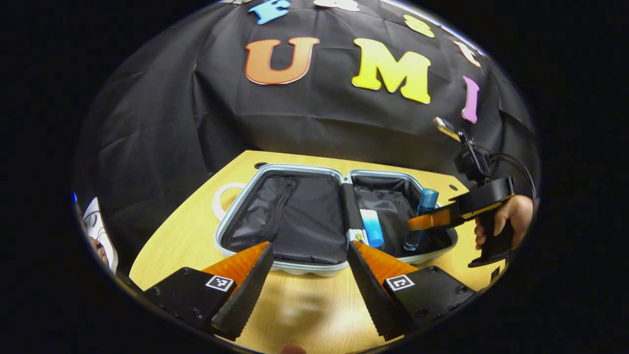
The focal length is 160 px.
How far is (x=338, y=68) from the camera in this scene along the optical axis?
435mm

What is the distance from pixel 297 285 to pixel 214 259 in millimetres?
155

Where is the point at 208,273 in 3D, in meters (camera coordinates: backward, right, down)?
(-0.063, -0.066, 0.067)

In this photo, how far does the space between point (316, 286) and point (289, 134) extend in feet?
1.89

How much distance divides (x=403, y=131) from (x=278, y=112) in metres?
0.51

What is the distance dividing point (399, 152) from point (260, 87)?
0.65 metres

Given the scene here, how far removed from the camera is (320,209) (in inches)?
12.06

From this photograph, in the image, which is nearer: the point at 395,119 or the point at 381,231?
the point at 381,231

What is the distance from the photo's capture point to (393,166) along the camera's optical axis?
0.63 m

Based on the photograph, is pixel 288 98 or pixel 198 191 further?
pixel 288 98

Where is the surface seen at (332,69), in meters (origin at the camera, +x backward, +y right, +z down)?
(-0.440, 0.071, -0.462)

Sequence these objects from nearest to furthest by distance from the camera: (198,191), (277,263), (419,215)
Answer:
1. (277,263)
2. (419,215)
3. (198,191)

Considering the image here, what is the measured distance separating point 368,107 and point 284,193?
46.6 cm

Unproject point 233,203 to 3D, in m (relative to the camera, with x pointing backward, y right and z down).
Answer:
(-0.258, -0.149, 0.052)

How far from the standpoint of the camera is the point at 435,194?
0.681 ft

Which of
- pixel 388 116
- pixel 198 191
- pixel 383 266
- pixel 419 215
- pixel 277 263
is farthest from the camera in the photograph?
pixel 388 116

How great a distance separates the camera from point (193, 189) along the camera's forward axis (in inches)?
24.78

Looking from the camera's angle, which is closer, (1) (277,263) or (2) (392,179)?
(1) (277,263)

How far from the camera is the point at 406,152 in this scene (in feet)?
1.92

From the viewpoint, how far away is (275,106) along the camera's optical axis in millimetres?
537

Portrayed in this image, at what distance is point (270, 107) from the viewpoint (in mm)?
541

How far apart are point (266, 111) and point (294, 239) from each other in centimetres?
54.3

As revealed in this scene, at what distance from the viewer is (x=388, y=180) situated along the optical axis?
43.0cm
